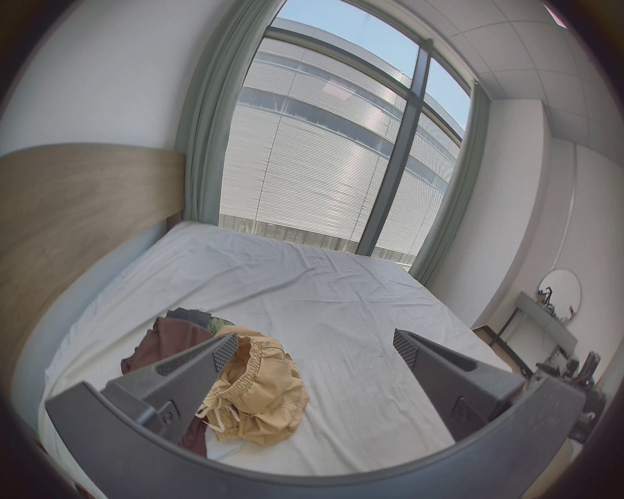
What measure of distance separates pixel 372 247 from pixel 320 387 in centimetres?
137.6

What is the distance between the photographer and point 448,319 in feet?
2.86

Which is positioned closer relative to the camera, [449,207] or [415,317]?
[415,317]

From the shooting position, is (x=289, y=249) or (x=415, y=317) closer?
(x=415, y=317)

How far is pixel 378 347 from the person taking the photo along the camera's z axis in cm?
56.9

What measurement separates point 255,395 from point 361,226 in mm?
1575

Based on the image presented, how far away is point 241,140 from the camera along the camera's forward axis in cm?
104.6

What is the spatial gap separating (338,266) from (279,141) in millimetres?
1021

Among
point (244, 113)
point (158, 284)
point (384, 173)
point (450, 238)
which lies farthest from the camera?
point (450, 238)

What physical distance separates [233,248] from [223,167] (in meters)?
0.59

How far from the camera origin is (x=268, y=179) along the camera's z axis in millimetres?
1212

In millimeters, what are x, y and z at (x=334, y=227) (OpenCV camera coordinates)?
(213, -207, 1530)

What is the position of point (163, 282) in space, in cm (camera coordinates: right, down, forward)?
(-56.5, 12.4, 50.9)

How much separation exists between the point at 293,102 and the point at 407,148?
1031 mm

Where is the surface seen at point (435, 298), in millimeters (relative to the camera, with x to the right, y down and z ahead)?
(994, 391, 1128)

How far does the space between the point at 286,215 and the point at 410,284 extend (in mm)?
1169

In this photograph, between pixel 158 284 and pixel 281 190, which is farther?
pixel 281 190

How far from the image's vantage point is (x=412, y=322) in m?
0.77

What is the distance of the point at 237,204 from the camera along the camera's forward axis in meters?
1.22

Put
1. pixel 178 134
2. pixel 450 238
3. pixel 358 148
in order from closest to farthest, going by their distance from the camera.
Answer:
pixel 178 134
pixel 358 148
pixel 450 238

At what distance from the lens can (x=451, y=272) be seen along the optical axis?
1.62 metres

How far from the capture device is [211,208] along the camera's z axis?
1.07 metres

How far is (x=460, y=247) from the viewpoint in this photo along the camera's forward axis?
156.0 cm
